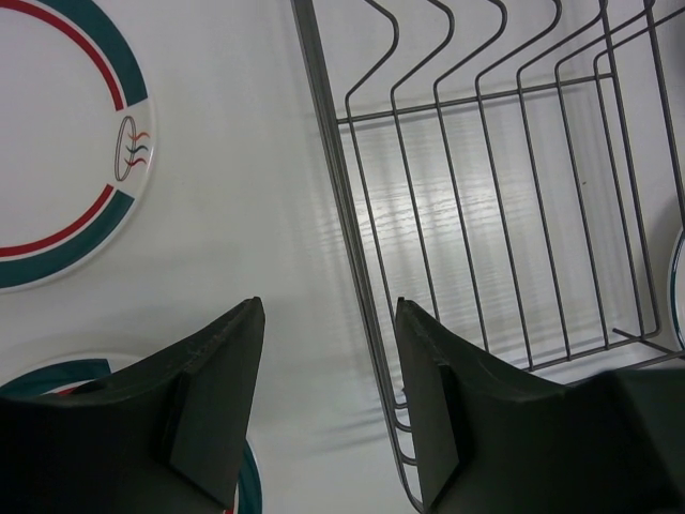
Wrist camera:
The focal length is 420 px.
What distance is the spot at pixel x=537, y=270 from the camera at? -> 0.311 m
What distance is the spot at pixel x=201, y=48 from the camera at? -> 0.272 m
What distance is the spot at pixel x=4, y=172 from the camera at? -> 0.254 m
